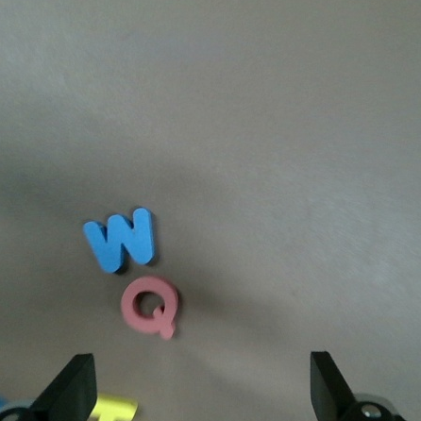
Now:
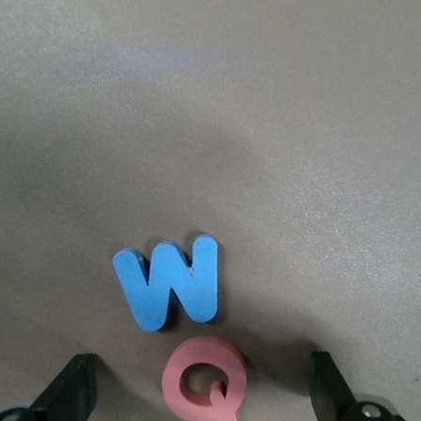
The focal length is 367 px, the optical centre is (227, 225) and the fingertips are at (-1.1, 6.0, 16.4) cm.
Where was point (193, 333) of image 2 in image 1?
[141, 274]
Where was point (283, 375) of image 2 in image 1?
[204, 298]
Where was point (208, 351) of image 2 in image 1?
[150, 284]
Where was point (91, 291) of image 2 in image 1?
[70, 251]
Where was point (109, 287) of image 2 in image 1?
[81, 246]
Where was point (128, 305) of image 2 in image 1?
[95, 257]
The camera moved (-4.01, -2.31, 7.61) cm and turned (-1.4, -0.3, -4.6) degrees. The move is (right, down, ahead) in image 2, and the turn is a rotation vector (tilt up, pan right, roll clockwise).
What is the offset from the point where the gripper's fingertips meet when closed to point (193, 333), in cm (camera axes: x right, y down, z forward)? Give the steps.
In image 1: (141, 274)
Lens distortion: small
Without the rotation = (141, 274) rotated by (1.4, 0.3, 4.6) degrees = (140, 258)
Parallax in y = 258 − 333 = -75 px
Pixels from centre = 258 − 225 = 33 px
Depth = (focal length × move down − pixels from centre × move ahead) / parallax = (367 × (-2.31) − 33 × 7.61) / (-75) = (-847.77 − 251.13) / (-75) = -1098.9 / (-75) = 14.7 cm
Right of the camera = (x − centre x) × depth / focal length = (193 − 227) × 14.7 / 367 = -1.4 cm
Down from the camera = (y − centre y) × depth / focal length = (333 − 225) × 14.7 / 367 = 4.3 cm
From the fingertips = (right, down, depth) − fingertips = (-1.4, 4.3, 14.7) − (-1.1, 6.0, 16.4) = (-0.3, -1.7, -1.7) cm
Between the fingers? maybe
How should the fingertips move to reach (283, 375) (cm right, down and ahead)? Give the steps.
In image 1: (204, 298)
Lens distortion: small
Without the rotation = (204, 298) rotated by (1.4, 0.3, 4.6) degrees = (201, 287)
Parallax in y = 287 − 375 = -88 px
Pixels from centre = 287 − 225 = 62 px
Depth = (focal length × move down − pixels from centre × move ahead) / parallax = (367 × (-2.31) − 62 × 7.61) / (-88) = (-847.77 − 471.82) / (-88) = -1319.59 / (-88) = 15.0 cm
Right of the camera = (x − centre x) × depth / focal length = (283 − 227) × 15.0 / 367 = 2.3 cm
Down from the camera = (y − centre y) × depth / focal length = (375 − 225) × 15.0 / 367 = 6.1 cm
From the fingertips = (right, down, depth) − fingertips = (2.3, 6.1, 15.0) − (-1.1, 6.0, 16.4) = (3.4, 0.1, -1.4) cm
Between the fingers? maybe
